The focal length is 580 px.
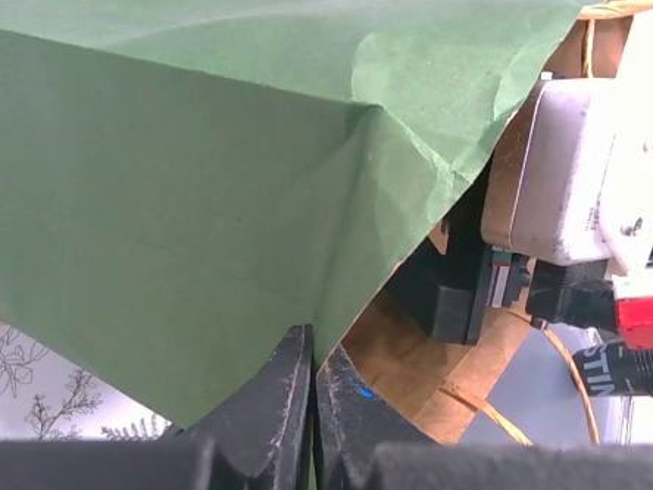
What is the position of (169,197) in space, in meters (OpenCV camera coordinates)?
(-0.039, -0.012, 0.145)

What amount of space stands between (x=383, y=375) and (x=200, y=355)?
0.296 feet

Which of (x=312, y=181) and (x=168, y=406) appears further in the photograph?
(x=168, y=406)

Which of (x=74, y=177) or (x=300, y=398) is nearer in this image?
(x=300, y=398)

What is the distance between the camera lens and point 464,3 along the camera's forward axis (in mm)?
141

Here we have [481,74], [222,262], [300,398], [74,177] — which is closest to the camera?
[300,398]

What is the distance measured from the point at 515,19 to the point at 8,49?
13.6cm

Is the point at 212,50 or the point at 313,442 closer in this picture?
the point at 313,442

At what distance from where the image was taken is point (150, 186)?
0.148 metres

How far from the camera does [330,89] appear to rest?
0.383 ft

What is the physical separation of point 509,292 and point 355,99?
0.114m

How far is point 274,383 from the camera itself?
10.2cm

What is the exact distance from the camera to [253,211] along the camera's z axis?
0.435 ft

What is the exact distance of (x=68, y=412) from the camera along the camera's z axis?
0.981 feet

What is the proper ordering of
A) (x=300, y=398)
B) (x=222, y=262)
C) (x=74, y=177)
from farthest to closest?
(x=74, y=177) > (x=222, y=262) > (x=300, y=398)

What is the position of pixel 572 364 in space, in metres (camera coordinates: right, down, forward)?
(0.319, 0.154, 0.741)

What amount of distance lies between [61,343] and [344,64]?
140 millimetres

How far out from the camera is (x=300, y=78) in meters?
0.121

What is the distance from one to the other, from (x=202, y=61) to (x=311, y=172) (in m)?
0.038

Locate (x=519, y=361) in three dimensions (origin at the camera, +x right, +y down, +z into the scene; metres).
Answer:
(0.236, 0.142, 0.700)

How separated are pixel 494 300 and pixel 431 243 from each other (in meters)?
0.030

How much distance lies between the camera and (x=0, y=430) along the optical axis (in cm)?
27.3

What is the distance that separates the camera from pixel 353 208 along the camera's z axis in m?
0.116
